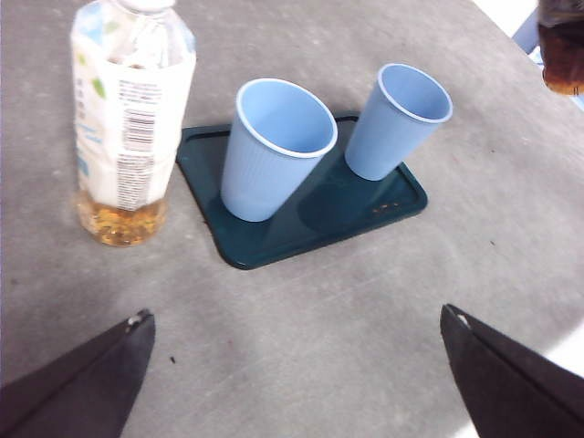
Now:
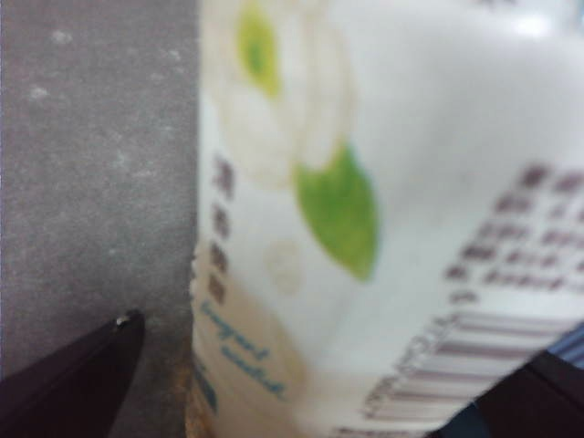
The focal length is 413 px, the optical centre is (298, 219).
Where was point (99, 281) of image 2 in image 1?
[21, 152]
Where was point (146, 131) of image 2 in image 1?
[39, 66]
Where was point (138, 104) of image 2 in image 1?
[31, 47]
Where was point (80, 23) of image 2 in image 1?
out of view
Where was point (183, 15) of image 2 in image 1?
out of view
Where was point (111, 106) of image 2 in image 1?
[12, 48]
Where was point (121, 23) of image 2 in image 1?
out of view
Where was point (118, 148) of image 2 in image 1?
[21, 76]
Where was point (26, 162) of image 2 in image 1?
out of view
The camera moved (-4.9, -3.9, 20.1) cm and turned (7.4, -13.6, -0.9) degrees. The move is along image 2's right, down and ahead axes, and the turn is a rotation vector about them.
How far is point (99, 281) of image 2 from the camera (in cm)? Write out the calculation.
Same point in image 1: (21, 152)
Lens distortion: small
Corrected for the turn = (21, 152) rotated by (-7.4, 13.6, 0.9) degrees = (149, 208)
Disparity in y = 208 − 281 = -73 px
Pixels from centre = 208 − 219 = -11 px
Depth = (focal length × move down − pixels from centre × move ahead) / disparity = (413 × (-3.9) − (-11) × 20.1) / (-73) = (-1610.7 − (-221.1)) / (-73) = -1389.6 / (-73) = 19.0 cm
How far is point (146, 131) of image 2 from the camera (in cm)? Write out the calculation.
Same point in image 1: (39, 66)
Lens distortion: small
Corrected for the turn = (39, 66) rotated by (-7.4, 13.6, 0.9) degrees = (168, 134)
Disparity in x = 168 − 146 = 22 px
Pixels from centre = 168 − 298 = -130 px
Depth = (focal length × move right − pixels from centre × move ahead) / disparity = (413 × (-4.9) − (-130) × 20.1) / 22 = (-2023.7 − (-2613)) / 22 = 589.3 / 22 = 26.8 cm
